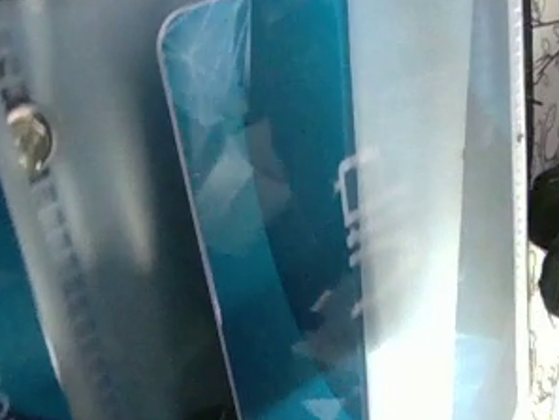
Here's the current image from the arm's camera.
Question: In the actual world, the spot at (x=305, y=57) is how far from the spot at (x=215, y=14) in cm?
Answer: 1.1 cm

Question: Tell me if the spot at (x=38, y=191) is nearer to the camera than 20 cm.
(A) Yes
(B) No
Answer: (A) Yes

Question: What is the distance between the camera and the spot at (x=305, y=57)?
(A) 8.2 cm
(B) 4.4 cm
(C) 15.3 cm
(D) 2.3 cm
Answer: (A) 8.2 cm

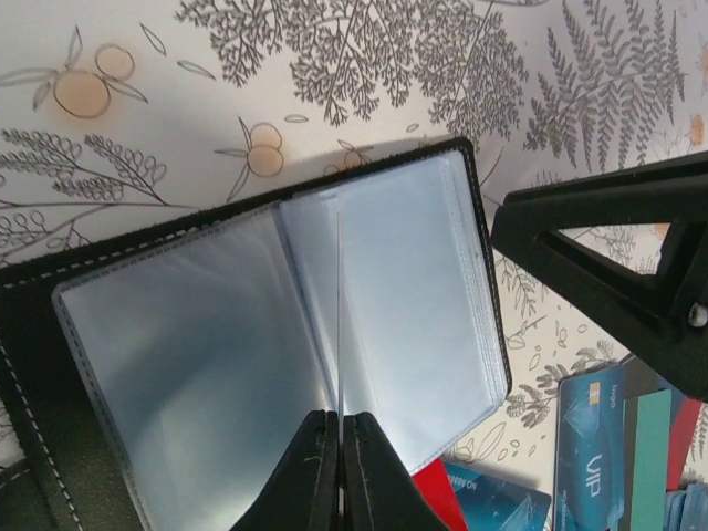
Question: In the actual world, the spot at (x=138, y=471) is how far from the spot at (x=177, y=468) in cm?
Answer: 0.8 cm

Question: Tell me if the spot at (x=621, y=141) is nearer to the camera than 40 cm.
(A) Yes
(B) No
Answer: (A) Yes

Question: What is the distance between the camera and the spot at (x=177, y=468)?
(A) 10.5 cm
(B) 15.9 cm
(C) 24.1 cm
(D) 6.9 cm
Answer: (A) 10.5 cm

